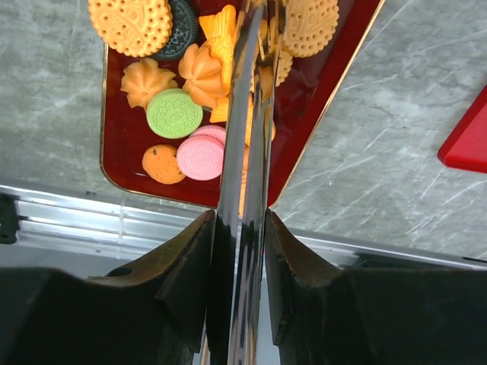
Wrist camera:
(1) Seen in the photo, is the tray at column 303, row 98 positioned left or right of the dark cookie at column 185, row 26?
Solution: right
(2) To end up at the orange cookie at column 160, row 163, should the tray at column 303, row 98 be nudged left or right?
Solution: left
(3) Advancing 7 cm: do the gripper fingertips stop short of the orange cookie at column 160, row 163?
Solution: yes
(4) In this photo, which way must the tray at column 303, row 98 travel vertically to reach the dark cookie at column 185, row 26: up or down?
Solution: up
